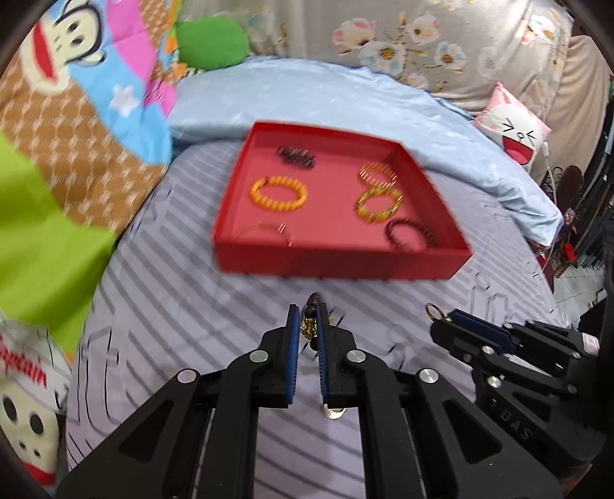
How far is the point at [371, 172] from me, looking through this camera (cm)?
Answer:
34.8 cm
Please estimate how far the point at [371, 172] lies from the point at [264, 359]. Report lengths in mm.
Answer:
335 mm
